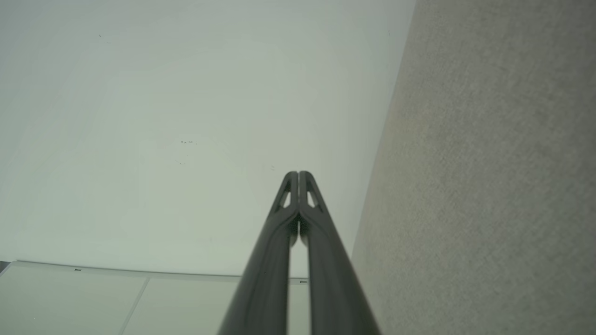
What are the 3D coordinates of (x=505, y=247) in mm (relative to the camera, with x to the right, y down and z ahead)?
(139, 56, 145)

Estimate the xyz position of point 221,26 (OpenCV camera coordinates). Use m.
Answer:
(-0.163, -0.298, 0.485)

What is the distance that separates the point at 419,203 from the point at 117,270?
1.274 metres

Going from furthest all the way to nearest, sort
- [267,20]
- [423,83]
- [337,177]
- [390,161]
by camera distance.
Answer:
[337,177]
[267,20]
[390,161]
[423,83]

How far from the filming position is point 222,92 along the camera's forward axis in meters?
0.570

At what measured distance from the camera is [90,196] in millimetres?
794

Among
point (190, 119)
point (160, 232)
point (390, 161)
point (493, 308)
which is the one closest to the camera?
point (493, 308)

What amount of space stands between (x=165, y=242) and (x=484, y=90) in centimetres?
110.9

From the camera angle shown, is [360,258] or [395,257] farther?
[360,258]

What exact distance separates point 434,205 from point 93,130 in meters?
0.852

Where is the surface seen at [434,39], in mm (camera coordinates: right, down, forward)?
(139, -126, 224)

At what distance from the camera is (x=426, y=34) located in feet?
0.792

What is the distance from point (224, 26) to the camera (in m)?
0.485

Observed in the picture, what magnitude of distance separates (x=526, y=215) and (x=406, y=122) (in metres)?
0.174

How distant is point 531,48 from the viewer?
12.6cm

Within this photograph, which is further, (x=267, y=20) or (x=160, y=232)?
(x=160, y=232)

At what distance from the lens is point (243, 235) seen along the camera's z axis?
2.950 ft

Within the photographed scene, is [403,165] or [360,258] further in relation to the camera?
[360,258]

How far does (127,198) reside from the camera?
79.9 centimetres

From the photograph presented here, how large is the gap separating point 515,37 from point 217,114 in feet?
1.920

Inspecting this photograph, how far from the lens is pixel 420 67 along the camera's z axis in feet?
0.828

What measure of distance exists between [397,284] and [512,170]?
22.3 cm

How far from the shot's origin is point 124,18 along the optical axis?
477 mm
